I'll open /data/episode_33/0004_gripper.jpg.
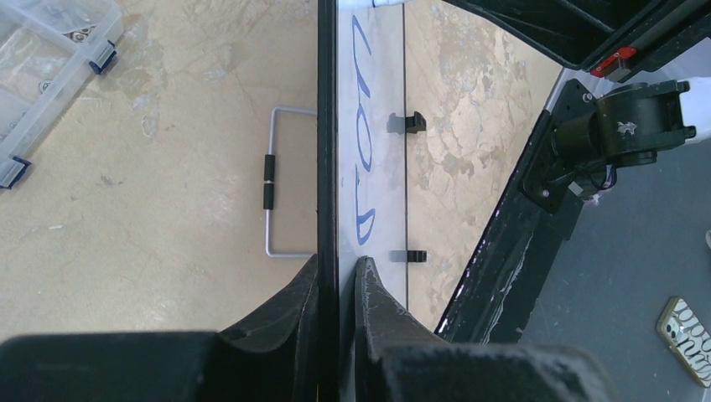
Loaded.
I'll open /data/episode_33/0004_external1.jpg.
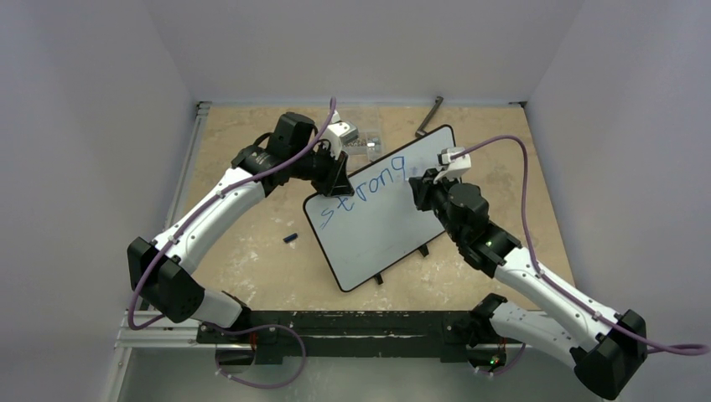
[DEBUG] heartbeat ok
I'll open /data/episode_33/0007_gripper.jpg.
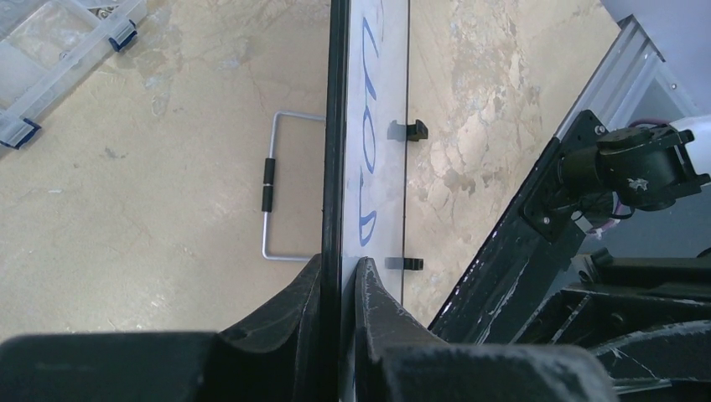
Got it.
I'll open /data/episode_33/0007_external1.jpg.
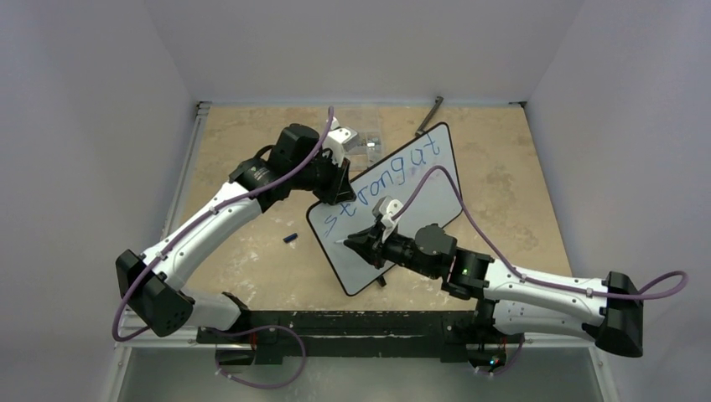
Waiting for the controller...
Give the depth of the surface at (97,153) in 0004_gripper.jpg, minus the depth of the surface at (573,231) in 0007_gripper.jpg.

-0.188 m

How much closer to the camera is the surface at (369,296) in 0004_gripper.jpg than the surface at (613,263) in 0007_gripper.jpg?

0.079 m

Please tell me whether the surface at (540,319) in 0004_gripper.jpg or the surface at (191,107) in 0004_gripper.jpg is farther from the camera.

the surface at (540,319) in 0004_gripper.jpg

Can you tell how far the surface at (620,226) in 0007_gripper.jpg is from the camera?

0.531 m

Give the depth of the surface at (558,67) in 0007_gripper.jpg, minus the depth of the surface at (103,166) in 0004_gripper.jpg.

0.207 m

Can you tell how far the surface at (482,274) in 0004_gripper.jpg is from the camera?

0.445 m

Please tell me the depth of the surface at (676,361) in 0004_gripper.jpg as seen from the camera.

0.567 m

